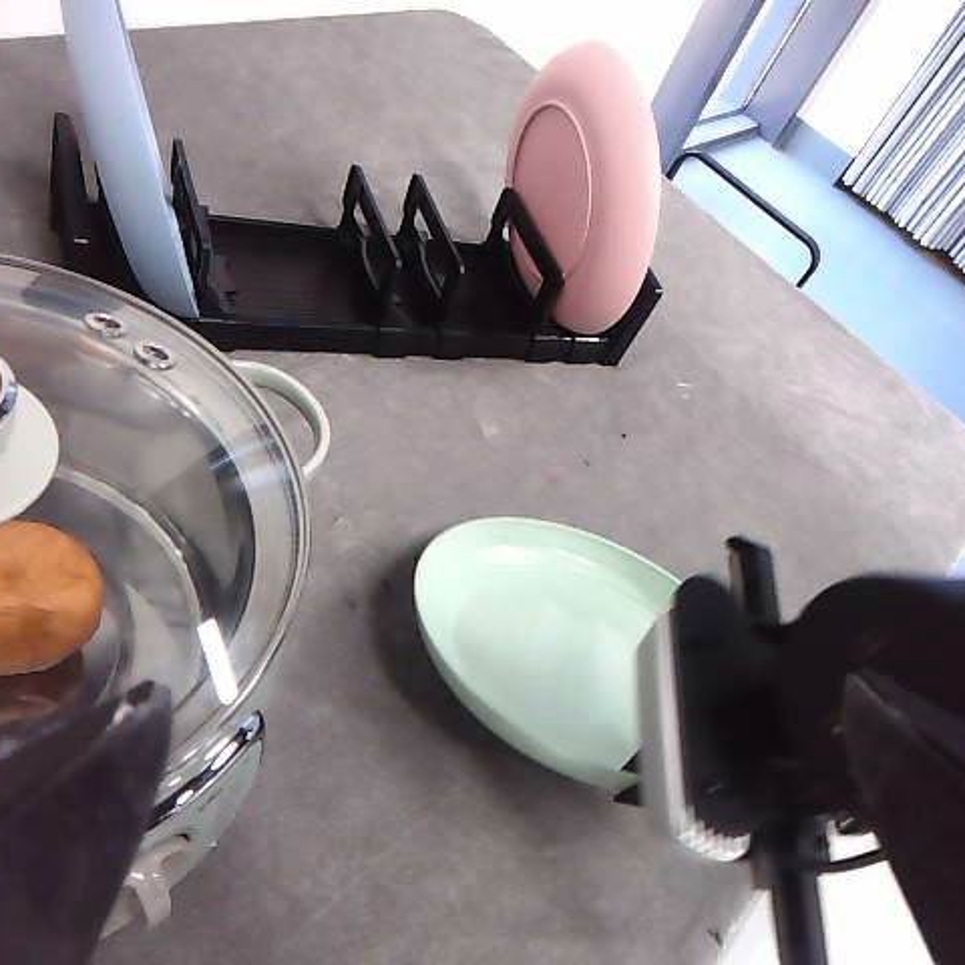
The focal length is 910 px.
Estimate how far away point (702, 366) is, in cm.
80.8
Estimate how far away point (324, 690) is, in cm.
46.7
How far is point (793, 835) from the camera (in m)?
0.30
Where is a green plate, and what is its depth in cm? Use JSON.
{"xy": [539, 612], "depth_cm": 55.2}
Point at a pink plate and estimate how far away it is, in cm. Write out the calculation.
Location: (584, 171)
Opposite edges: (550, 64), (633, 299)
Apparent size = sqrt((633 - 550)^2 + (299 - 64)^2) = 249 px
Actual size ≈ 17.3 cm
Depth = focal length * actual size / apparent size = 910 * 17.3 / 249 = 63.2 cm
